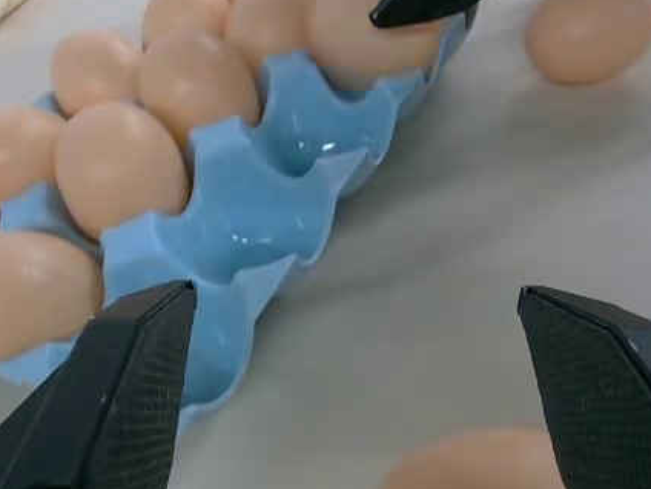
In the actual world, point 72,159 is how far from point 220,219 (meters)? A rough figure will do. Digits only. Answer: 0.05
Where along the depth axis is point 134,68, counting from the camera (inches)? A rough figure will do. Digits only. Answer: 9
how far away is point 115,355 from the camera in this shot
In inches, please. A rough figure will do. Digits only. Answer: 3
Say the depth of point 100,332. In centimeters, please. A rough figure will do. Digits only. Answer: 7
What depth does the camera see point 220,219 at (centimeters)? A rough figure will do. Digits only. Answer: 19
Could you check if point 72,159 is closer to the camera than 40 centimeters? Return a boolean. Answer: true
